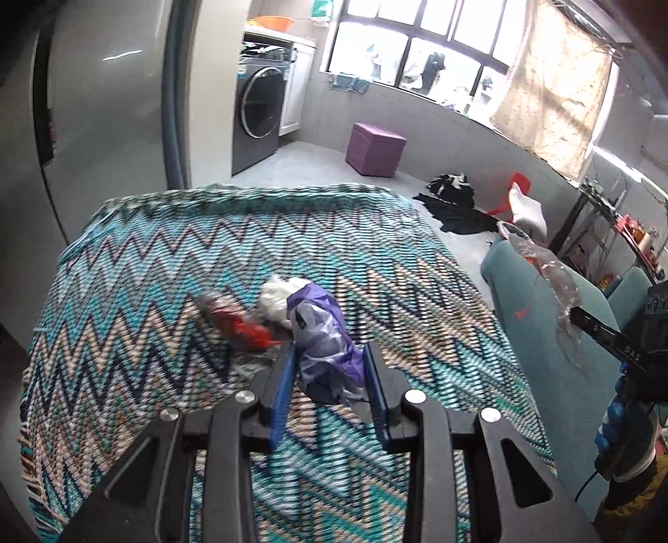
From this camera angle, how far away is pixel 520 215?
56.19 inches

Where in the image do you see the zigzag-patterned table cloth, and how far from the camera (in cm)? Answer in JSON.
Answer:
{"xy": [167, 293], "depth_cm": 23.6}

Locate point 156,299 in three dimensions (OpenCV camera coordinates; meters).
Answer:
(-0.184, 0.019, 0.228)

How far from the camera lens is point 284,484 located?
0.477 feet

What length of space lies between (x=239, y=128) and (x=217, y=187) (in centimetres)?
109.6

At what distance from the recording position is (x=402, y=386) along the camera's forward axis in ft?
0.283

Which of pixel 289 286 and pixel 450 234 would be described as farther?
pixel 450 234

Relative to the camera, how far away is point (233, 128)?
114.5 cm

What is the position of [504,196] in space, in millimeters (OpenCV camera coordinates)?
(1500, -729, 1748)

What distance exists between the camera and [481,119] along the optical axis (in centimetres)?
149.6

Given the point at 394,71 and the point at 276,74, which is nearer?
the point at 276,74

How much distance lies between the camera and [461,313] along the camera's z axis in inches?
11.97

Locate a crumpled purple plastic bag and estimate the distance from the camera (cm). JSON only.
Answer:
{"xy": [324, 334], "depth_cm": 11.3}

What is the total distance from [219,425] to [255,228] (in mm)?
307

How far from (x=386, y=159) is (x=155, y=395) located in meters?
1.890

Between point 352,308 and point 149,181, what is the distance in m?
0.994

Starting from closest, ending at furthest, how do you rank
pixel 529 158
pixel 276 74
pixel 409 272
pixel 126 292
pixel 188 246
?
pixel 126 292 < pixel 188 246 < pixel 409 272 < pixel 276 74 < pixel 529 158

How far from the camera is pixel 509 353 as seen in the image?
26.9cm

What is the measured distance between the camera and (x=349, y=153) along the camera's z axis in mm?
1806
